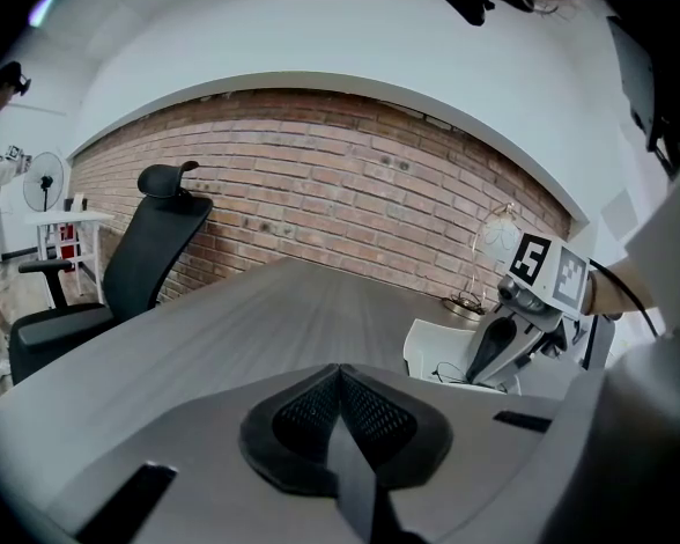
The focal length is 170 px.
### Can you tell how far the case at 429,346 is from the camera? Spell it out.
twenty-two centimetres

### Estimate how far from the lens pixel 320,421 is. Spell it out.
eight centimetres

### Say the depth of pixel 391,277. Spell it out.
sixty-seven centimetres

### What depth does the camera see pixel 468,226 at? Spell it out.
sixty centimetres

